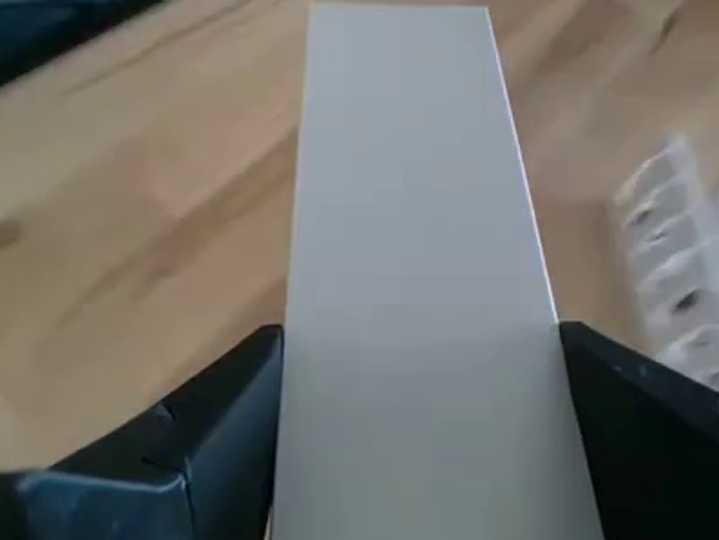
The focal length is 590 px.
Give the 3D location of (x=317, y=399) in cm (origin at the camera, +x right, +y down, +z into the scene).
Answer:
(-0.6, 2.0, 9.3)

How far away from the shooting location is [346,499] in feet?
0.279

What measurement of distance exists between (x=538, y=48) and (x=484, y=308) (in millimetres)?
238

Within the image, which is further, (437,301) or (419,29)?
(419,29)

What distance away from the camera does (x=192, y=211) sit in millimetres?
220

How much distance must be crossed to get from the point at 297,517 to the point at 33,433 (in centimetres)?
12.7

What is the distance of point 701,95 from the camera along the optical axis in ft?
0.956

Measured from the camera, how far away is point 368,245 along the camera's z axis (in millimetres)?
107

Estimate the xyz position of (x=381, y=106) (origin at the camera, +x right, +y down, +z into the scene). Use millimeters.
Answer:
(5, -35, 125)

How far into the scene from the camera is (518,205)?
0.113 meters

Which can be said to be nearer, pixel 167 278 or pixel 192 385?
pixel 192 385

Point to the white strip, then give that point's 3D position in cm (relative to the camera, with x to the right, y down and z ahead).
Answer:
[410,216], at (1.0, -1.0, 11.1)

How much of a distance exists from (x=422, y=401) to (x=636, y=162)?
216 millimetres

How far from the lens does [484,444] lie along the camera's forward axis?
0.294ft

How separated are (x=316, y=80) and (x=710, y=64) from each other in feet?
0.895

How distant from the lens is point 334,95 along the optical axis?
0.127m

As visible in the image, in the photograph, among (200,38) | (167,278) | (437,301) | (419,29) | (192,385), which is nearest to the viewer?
(192,385)

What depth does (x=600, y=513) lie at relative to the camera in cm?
8.8
